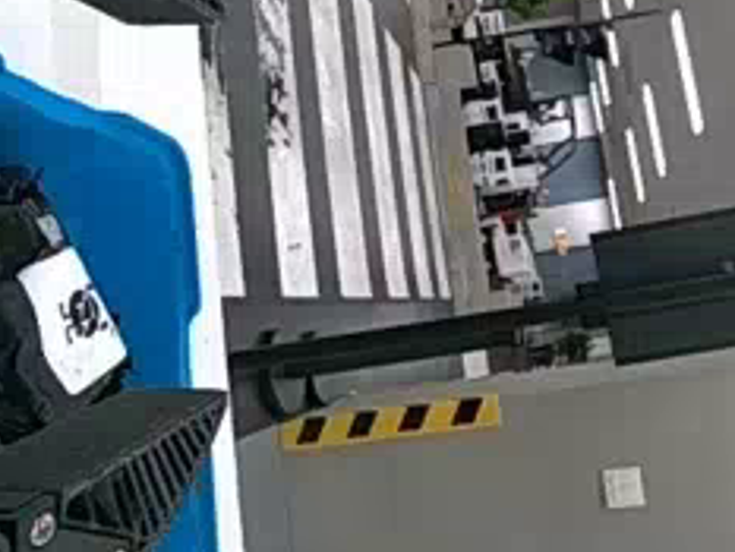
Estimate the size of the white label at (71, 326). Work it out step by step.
True size ≈ 6.5 cm
Edge pixels: (41, 264), (97, 377)
Size in the image = sqrt((97 - 41)^2 + (377 - 264)^2) = 126 px
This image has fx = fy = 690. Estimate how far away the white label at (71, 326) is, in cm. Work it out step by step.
Depth = focal length * true size / size in the image = 690 * 6.5 / 126 = 35.6 cm
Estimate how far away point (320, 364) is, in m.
2.464
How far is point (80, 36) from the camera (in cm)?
50.2
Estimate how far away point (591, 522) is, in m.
2.261
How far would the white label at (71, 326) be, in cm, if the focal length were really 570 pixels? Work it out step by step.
Depth = focal length * true size / size in the image = 570 * 6.5 / 126 = 29.4 cm
